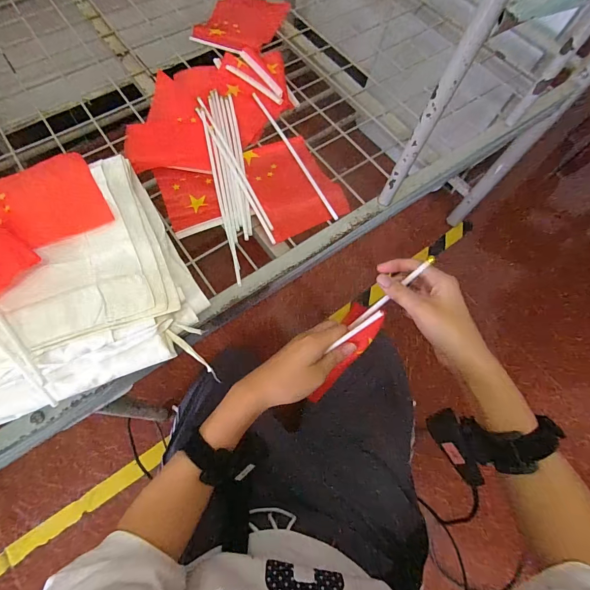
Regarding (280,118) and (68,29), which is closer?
(280,118)

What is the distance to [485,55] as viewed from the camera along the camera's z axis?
28.60 inches

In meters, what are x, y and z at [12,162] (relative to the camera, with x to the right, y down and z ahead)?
(-0.450, -0.210, 0.509)

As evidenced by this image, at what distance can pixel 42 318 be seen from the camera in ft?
1.082

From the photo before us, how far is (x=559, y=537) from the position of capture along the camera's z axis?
0.316 meters

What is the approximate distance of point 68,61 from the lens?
0.595m

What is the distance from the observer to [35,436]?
0.356 metres

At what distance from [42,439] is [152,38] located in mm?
710

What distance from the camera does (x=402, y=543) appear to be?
0.436 metres

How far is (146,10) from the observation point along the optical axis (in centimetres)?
66.3

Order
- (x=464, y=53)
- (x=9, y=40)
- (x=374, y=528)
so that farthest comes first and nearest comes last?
(x=9, y=40) > (x=374, y=528) > (x=464, y=53)

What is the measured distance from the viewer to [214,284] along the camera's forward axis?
449 mm

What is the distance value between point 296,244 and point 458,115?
29.45 inches

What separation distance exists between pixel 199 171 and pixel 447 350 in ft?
1.356

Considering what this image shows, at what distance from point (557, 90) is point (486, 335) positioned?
2.011ft

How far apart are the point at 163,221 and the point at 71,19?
20.97 inches

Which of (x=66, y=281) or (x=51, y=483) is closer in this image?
(x=66, y=281)

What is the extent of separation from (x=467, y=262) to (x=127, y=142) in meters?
0.952

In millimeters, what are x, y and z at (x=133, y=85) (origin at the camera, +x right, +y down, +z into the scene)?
(-292, -377, 593)

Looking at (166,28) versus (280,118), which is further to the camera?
(166,28)

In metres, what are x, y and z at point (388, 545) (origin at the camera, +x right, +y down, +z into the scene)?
(0.110, 0.300, 0.426)

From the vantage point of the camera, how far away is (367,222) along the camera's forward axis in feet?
1.680

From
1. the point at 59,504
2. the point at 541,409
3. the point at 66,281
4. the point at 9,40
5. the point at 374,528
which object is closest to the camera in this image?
the point at 66,281
